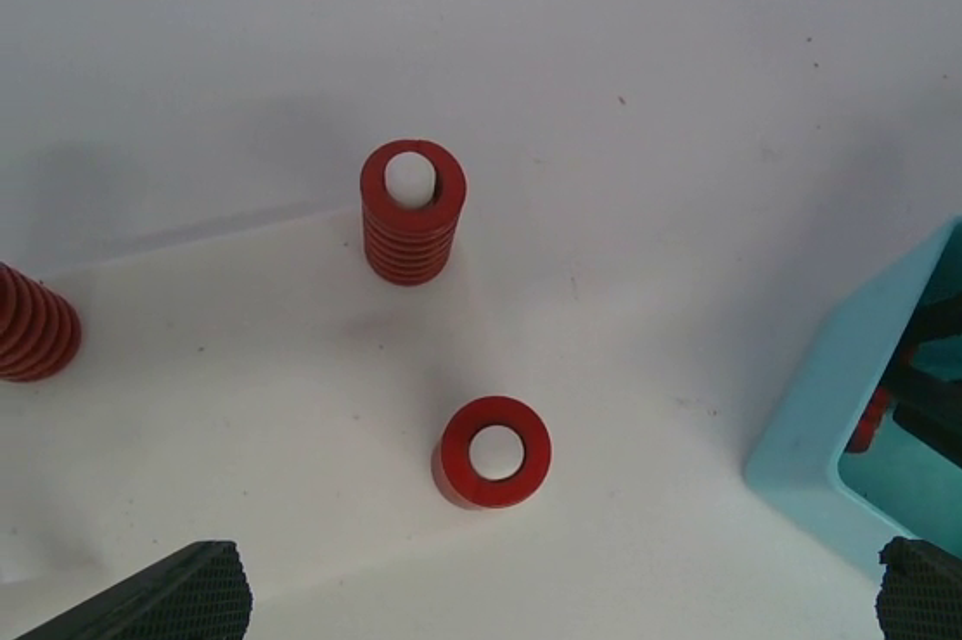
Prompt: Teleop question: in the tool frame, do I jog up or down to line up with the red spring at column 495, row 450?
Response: down

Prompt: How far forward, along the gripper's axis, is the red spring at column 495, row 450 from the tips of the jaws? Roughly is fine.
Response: 7 cm

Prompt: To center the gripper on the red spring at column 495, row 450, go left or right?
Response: left

